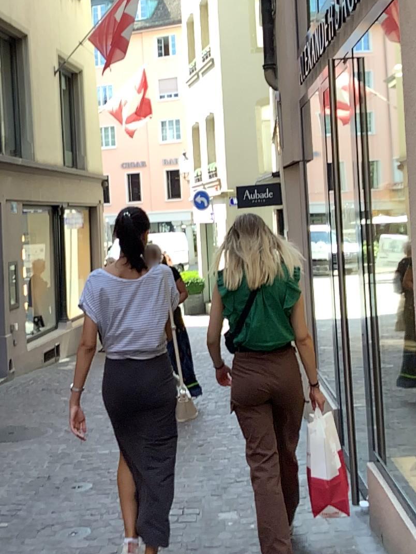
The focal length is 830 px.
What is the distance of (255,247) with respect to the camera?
3746 millimetres

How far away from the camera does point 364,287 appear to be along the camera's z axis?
453cm

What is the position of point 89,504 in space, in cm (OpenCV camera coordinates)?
(-71, 136, 503)

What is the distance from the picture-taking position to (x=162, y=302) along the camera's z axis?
3755 mm

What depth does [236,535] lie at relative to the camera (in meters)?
4.29

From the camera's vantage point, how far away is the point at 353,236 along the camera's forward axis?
4529 millimetres

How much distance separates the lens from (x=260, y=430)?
3734 millimetres

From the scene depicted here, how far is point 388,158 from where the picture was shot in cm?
429

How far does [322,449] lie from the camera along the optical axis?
3.83 m

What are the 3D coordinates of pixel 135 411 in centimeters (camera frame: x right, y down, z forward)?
(-33, 61, 379)

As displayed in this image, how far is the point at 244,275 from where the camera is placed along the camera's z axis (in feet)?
12.4

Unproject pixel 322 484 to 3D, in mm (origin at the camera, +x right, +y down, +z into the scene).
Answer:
(513, 933, 3814)
